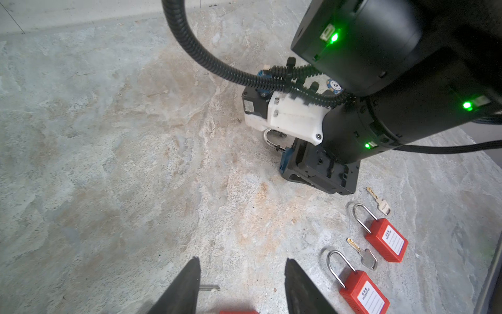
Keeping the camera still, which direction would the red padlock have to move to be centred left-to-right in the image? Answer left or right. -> left
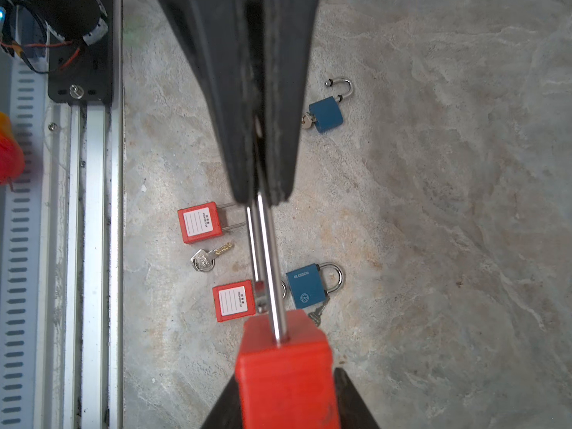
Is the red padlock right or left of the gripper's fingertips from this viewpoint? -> left
